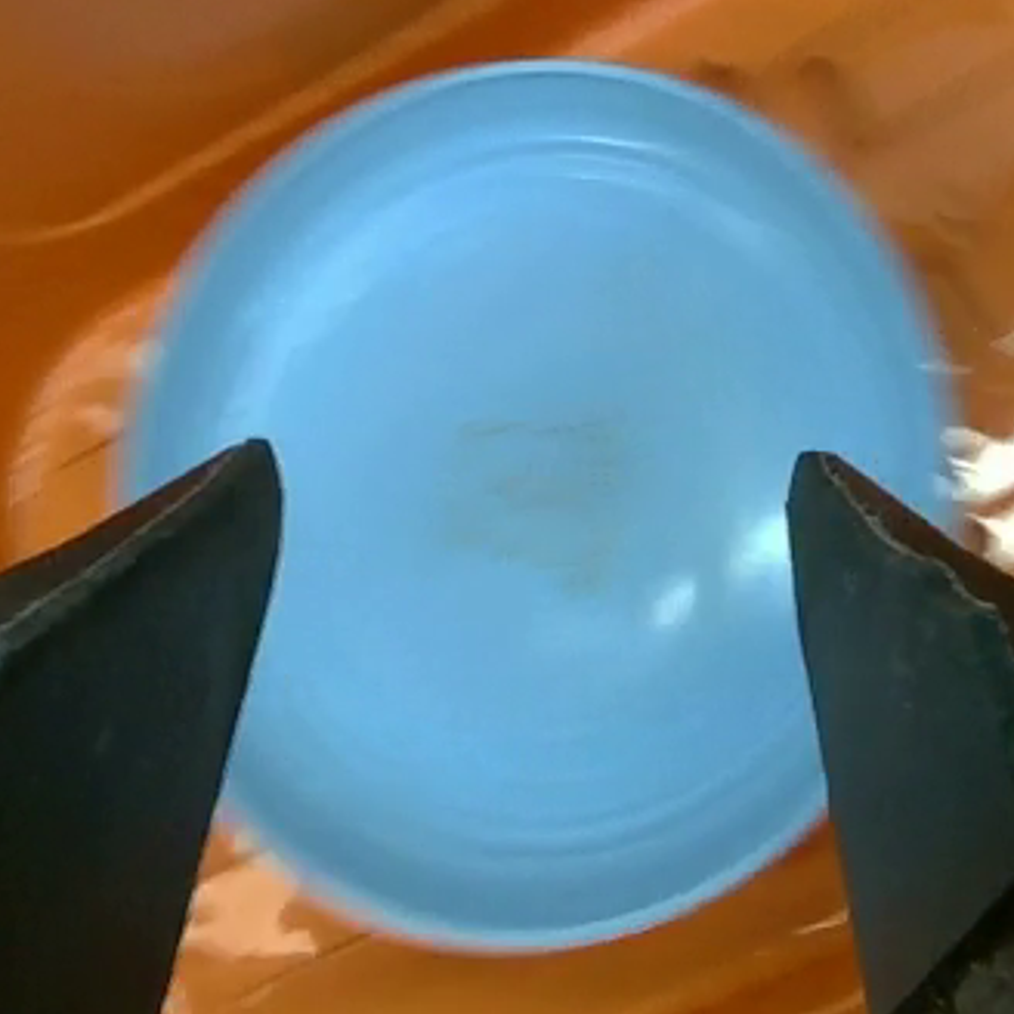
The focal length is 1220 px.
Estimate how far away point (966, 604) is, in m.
0.096
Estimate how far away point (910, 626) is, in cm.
9.9
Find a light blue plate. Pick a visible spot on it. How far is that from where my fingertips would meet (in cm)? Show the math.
Where the fingertips would meet: at (530, 481), depth ≈ 14.9 cm
Light blue plate: at (542, 313), depth ≈ 30.0 cm
Ahead = object depth − fingertip depth = 30.0 − 14.9 = 15.1 cm
Right of the fingertips ≈ -0.3 cm
Down from the fingertips ≈ -2.5 cm
Straight-line distance = √(ahead² + right² + down²) = √(15.1² + (-0.3)² + (-2.5)²) = 15.3 cm
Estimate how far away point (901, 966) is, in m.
0.101
